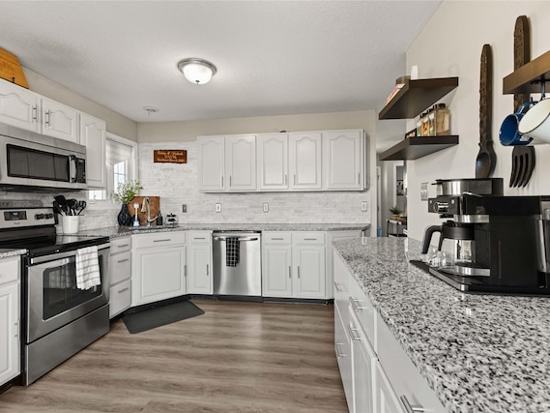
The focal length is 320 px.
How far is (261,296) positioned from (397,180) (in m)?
6.70

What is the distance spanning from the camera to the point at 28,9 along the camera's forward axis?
2054mm

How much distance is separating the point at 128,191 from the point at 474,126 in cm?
388

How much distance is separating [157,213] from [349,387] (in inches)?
141

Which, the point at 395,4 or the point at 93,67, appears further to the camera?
the point at 93,67

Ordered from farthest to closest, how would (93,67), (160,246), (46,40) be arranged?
(160,246) > (93,67) > (46,40)

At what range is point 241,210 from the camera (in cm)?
463

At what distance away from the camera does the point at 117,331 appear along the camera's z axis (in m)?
2.99

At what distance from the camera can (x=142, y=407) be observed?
1.85 metres

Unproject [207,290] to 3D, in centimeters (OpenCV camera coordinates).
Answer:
(-86, 107, 399)

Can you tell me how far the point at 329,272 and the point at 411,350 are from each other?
3.19 meters

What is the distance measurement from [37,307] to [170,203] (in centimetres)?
273

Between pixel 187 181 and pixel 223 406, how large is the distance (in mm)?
3441

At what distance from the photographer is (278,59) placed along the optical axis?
2.85 m

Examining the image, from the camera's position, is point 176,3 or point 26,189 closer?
point 176,3

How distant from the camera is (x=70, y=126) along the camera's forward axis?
2.97 meters

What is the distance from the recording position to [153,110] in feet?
13.9

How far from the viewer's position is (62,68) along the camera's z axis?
290cm

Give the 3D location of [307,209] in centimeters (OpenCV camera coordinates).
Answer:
(46, 4, 447)

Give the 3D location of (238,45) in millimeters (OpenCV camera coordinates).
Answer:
(-305, -1320, 2593)

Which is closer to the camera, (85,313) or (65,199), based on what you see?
(85,313)

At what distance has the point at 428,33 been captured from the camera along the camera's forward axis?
7.49 ft

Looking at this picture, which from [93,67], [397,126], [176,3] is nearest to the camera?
[176,3]
